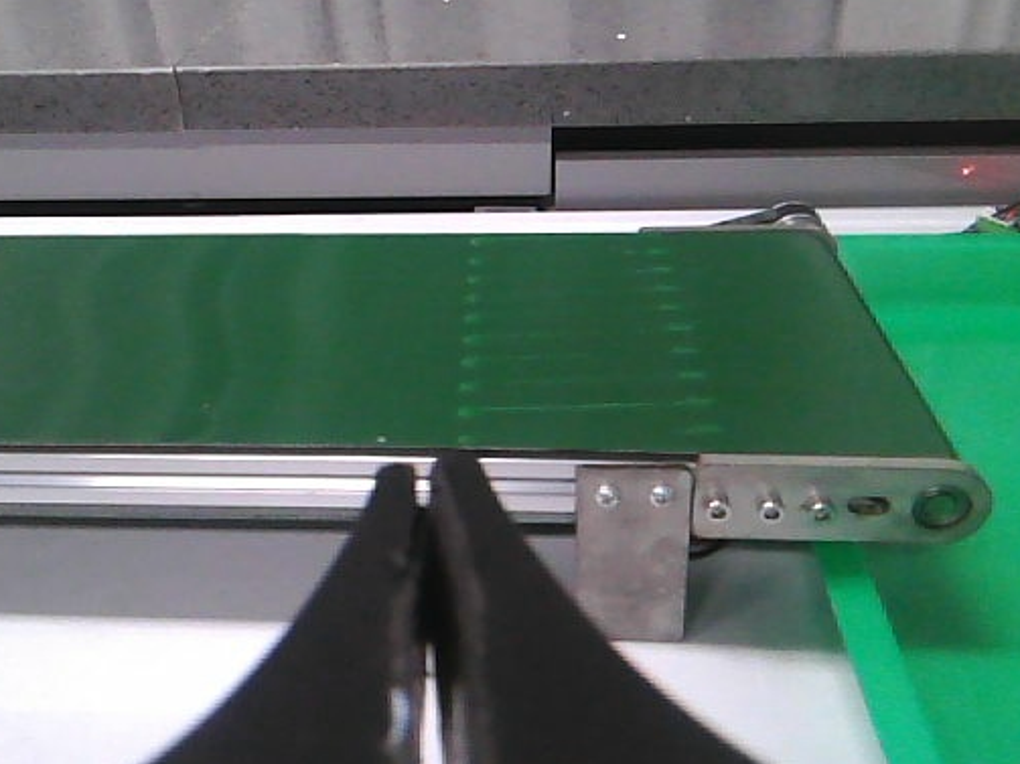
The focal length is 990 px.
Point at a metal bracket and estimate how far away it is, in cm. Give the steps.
Position in the image: (631, 507)
Edges: (578, 552), (688, 552)
Size in the image = 688 − 578 = 110 px
Real size ≈ 3.3 cm
Depth = focal length × real size / size in the image = 990 × 3.3 / 110 = 29.7 cm
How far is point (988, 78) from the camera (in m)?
0.547
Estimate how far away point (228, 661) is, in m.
0.335
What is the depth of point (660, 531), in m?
0.305
